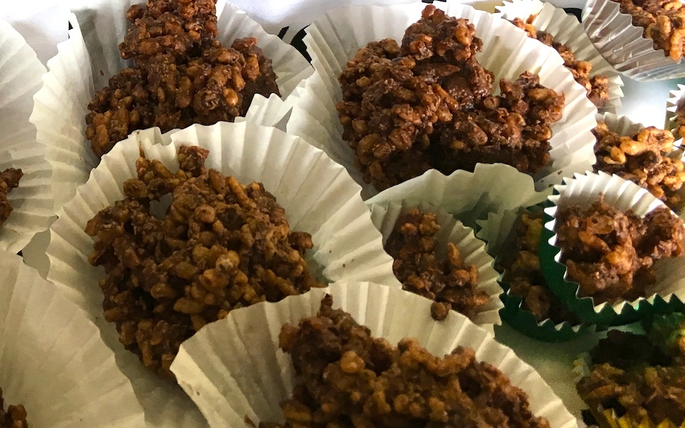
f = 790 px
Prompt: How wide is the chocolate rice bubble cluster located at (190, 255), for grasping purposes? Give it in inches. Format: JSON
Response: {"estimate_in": 1.7}

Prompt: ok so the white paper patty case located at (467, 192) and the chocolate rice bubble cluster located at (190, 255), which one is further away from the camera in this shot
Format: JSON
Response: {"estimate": "white paper patty case"}

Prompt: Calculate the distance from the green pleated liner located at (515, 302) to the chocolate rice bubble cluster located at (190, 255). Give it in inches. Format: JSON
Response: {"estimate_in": 3.3}

